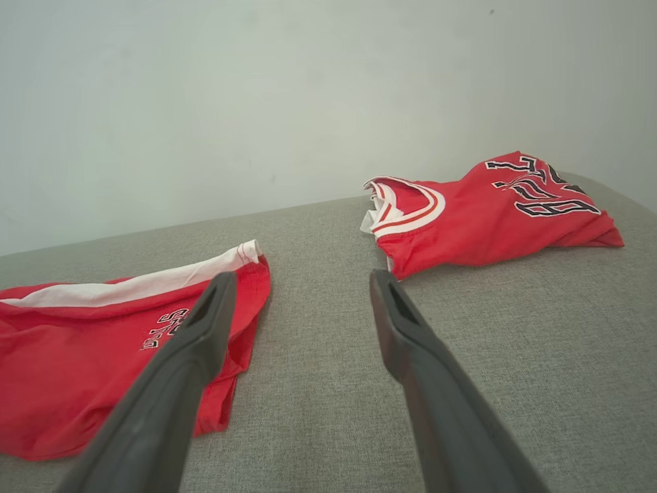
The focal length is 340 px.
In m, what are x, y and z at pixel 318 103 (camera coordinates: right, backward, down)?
(-0.015, -0.526, -0.224)

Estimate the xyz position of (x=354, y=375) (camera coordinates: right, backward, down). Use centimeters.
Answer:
(1.7, -22.0, 8.3)

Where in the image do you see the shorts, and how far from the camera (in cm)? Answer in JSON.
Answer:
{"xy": [47, 370], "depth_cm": 22.3}

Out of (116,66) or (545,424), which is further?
(116,66)

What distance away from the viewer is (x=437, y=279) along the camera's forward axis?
0.917 feet

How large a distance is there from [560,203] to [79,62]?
0.661 metres

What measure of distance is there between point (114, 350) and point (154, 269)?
0.401ft

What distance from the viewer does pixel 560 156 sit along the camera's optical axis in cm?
57.5

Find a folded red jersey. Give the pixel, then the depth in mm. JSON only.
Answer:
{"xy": [492, 213], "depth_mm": 291}

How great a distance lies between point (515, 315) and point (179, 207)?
22.09 inches

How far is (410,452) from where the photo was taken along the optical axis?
0.181 meters

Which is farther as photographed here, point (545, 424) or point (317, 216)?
point (317, 216)

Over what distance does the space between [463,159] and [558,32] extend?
213 mm

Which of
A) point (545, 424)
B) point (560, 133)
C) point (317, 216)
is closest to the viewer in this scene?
point (545, 424)

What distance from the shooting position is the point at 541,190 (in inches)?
13.18

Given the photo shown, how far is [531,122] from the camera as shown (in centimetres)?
54.6

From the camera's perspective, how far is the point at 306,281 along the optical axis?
29.8 cm

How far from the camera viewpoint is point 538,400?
192mm

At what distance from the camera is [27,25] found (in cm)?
45.8
